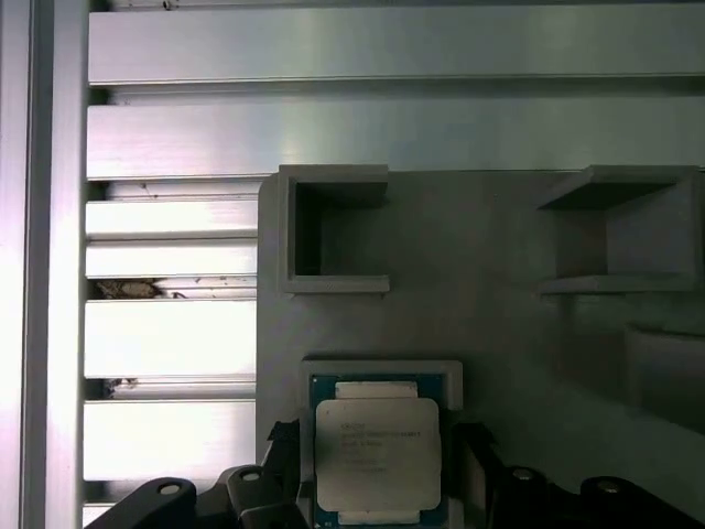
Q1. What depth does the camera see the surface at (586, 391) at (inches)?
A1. 6.5 inches.

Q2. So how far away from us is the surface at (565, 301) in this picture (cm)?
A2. 16.6 centimetres.

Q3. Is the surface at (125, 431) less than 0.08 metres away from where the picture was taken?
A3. No.

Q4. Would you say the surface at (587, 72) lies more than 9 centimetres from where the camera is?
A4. Yes.

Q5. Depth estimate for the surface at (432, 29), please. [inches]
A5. 7.0 inches.

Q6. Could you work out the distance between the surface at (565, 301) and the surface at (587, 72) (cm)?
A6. 9.5 centimetres.

